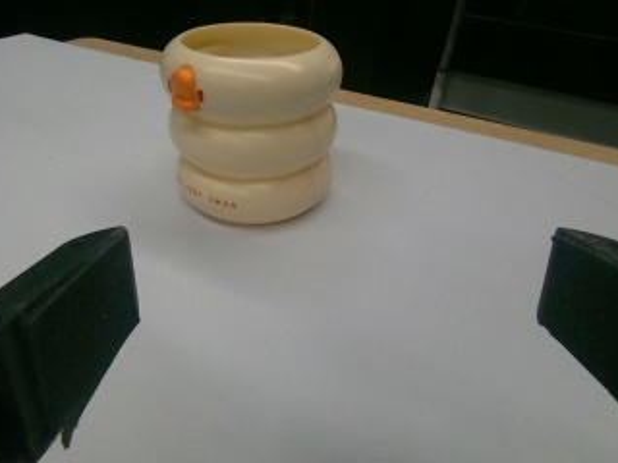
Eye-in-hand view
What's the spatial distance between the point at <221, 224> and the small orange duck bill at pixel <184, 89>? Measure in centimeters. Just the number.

9

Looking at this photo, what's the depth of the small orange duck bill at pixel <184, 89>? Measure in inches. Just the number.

8

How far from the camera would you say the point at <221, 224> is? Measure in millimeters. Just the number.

260

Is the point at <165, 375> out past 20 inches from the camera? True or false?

False

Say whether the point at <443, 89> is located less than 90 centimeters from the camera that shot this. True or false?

False

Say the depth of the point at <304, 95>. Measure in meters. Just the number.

0.21

